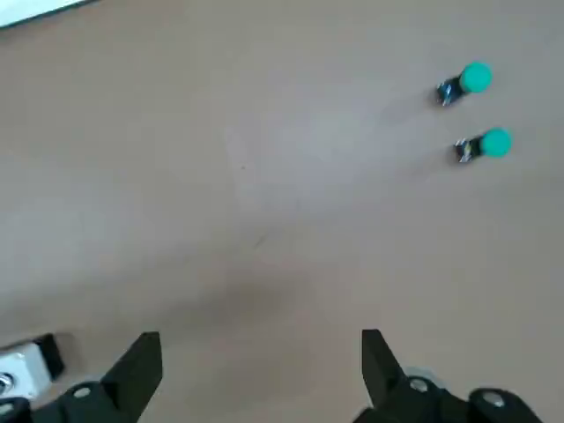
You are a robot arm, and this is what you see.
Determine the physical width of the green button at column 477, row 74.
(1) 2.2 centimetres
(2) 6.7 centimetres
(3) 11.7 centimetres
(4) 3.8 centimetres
4
